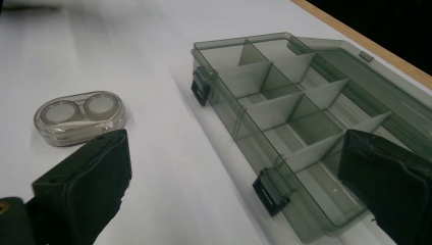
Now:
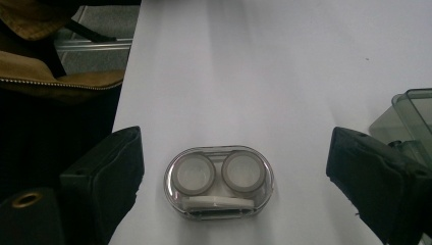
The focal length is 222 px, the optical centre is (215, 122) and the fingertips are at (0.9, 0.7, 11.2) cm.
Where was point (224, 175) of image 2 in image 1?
[86, 109]
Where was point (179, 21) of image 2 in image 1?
[44, 31]
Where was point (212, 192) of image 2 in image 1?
[76, 120]
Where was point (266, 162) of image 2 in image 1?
[118, 97]
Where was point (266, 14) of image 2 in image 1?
[121, 24]
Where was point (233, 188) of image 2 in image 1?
[93, 114]
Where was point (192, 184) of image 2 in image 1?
[58, 117]
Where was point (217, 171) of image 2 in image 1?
[80, 108]
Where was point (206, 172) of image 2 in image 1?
[70, 109]
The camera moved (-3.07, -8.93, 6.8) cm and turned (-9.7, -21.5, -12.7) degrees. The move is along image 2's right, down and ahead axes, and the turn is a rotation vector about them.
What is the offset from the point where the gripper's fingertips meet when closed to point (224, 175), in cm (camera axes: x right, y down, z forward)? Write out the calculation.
In image 1: (86, 109)
Lens distortion: small
Corrected for the turn = (86, 109) rotated by (9.7, 21.5, 12.7) degrees = (188, 57)
Parallax in y = 57 - 175 = -118 px
Pixels from centre = 57 - 122 = -65 px
Depth = (focal length * move down - pixels from centre * move ahead) / parallax = (222 * (-8.93) - (-65) * 6.8) / (-118) = (-1982.46 - (-442)) / (-118) = -1540.46 / (-118) = 13.1 cm
Right of the camera = (x - centre x) * depth / focal length = (224 - 215) * 13.1 / 222 = 0.5 cm
Down from the camera = (y - centre y) * depth / focal length = (175 - 122) * 13.1 / 222 = 3.1 cm
Offset = (right, down, depth) - fingertips = (0.5, 3.1, 13.1) - (0.9, 0.7, 11.2) = (-0.4, 2.4, 1.9) cm
Would the fingertips close on that exact spot? no
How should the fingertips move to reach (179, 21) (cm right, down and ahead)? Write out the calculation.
In image 1: (44, 31)
Lens distortion: small
Corrected for the turn = (44, 31) rotated by (9.7, 21.5, 12.7) degrees = (166, -21)
Parallax in y = -21 - 21 = -42 px
Pixels from centre = -21 - 122 = -143 px
Depth = (focal length * move down - pixels from centre * move ahead) / parallax = (222 * (-8.93) - (-143) * 6.8) / (-42) = (-1982.46 - (-972.4)) / (-42) = -1010.06 / (-42) = 24.0 cm
Right of the camera = (x - centre x) * depth / focal length = (179 - 215) * 24.0 / 222 = -3.9 cm
Down from the camera = (y - centre y) * depth / focal length = (21 - 122) * 24.0 / 222 = -10.9 cm
Offset = (right, down, depth) - fingertips = (-3.9, -10.9, 24.0) - (0.9, 0.7, 11.2) = (-4.8, -11.6, 12.8) cm
Would the fingertips close on that exact spot? no
